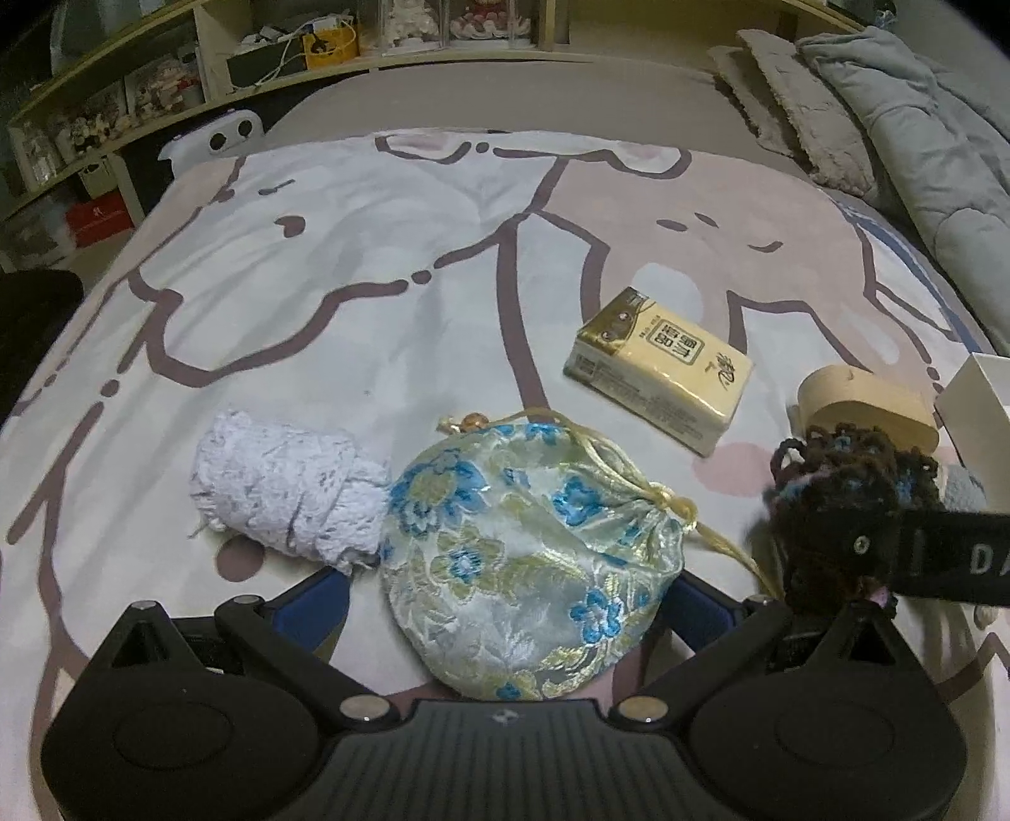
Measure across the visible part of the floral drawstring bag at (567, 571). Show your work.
Real size ≈ 8.1 cm
Endpoints: (494, 422), (613, 663)
Size in the image = √((613 − 494)² + (663 − 422)²) = 269 px
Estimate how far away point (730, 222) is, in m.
0.31
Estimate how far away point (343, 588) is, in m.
0.13
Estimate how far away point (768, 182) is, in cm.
35.0
